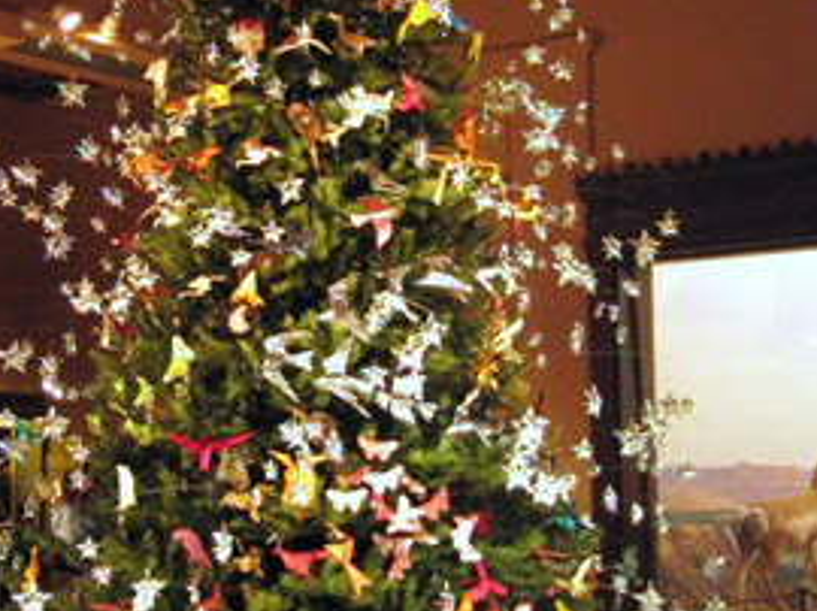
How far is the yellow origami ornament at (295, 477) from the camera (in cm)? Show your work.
Endpoints: (299, 452), (299, 512)
True size ≈ 9.8 cm
Size in pixels = 512 - 452 = 60 px
Focal length ≈ 1520 px
Depth = focal length · true size / size in pixels = 1520 · 9.8 / 60 = 248.3 cm
